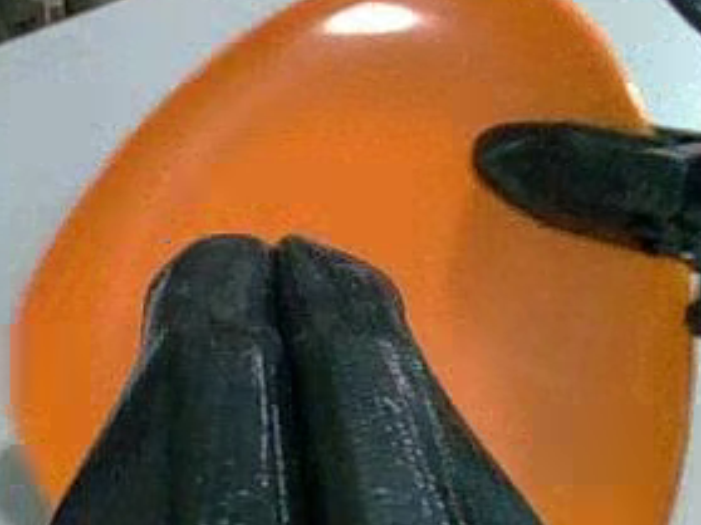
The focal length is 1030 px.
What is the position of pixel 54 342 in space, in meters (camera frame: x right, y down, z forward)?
(-0.096, 0.027, 0.325)

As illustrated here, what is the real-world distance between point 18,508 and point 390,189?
6.91 inches

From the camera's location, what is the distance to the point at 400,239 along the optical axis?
30.4 centimetres

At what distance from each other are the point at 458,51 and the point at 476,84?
0.046 feet

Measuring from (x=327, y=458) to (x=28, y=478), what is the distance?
33.4 centimetres

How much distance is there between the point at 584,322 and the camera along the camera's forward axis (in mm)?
270

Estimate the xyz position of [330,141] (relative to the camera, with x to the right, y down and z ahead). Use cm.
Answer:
(-0.7, -3.9, 33.2)

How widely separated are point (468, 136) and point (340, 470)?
247 mm

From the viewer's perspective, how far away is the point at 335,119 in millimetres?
335

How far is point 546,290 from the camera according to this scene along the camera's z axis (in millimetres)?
277

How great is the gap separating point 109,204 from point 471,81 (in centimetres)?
12.7

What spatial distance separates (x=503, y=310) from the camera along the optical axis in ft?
0.922

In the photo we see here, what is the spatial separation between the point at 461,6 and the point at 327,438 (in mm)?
266

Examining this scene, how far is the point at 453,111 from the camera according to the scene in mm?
311

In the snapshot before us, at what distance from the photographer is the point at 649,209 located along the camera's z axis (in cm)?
24.4

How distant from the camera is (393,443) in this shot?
6.7 centimetres

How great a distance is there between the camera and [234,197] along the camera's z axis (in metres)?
0.336

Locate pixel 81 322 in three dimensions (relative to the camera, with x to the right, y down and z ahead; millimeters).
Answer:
(-88, 20, 330)
